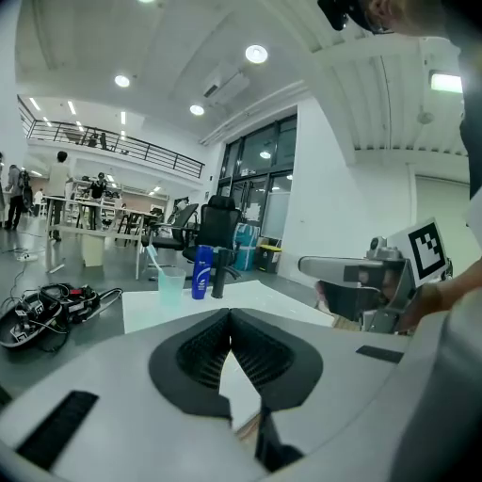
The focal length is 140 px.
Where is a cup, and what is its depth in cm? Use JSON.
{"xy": [172, 279], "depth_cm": 34.7}
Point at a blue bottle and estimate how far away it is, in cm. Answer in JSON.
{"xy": [203, 258], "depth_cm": 42.4}
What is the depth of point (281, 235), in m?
3.373
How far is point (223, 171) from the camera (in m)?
5.513
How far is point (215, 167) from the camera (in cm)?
534.8
